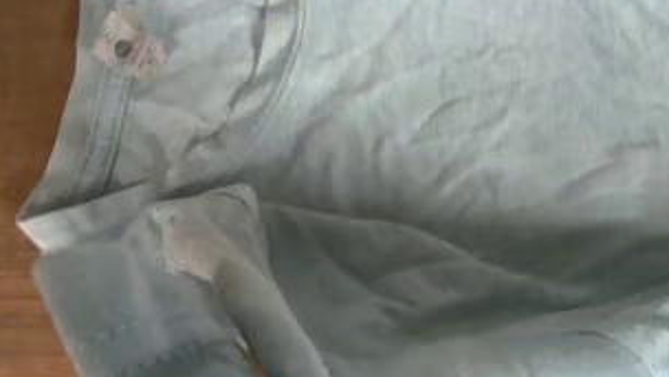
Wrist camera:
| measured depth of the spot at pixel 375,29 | 11.3in |
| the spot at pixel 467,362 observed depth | 9.9in |
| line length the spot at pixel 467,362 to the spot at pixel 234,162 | 4.4in |
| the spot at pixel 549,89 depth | 11.6in |
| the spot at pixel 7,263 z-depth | 10.0in |
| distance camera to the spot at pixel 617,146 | 11.6in |
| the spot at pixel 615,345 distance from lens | 10.5in |
